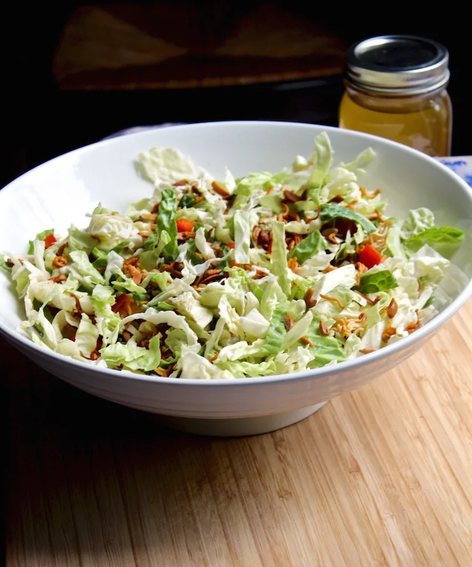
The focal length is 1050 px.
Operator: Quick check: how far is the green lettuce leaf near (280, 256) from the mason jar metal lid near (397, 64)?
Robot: 0.245 m
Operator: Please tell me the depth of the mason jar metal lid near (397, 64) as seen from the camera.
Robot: 0.763 m
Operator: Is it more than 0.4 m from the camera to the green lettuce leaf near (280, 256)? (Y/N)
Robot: Y
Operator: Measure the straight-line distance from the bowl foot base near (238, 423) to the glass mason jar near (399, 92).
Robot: 0.310 m
